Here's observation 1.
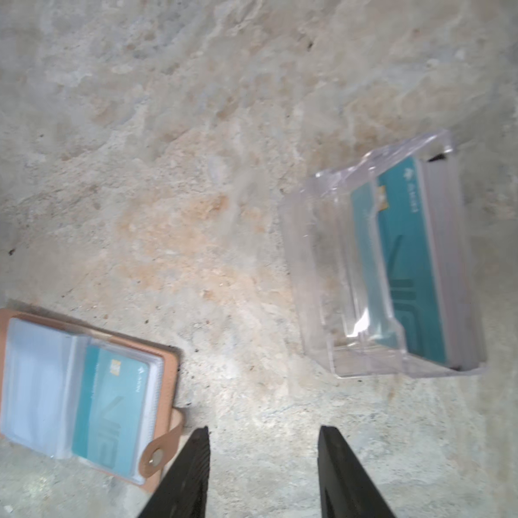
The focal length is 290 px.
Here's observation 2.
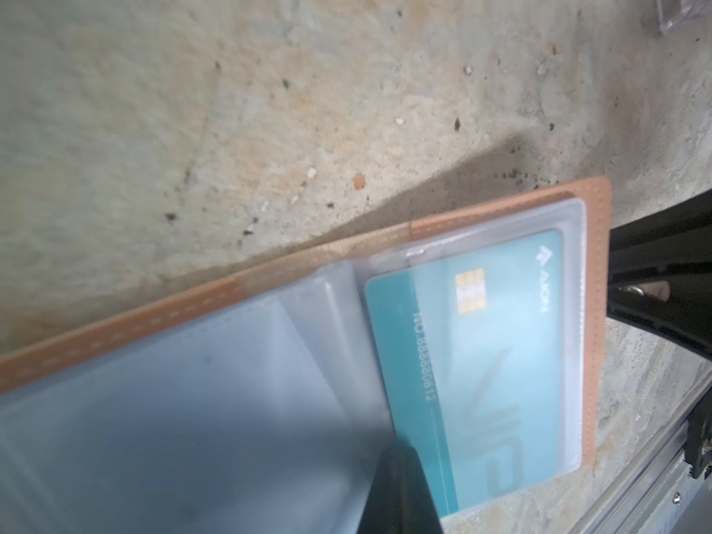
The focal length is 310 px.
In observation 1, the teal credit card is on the left.
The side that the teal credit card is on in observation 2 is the right.
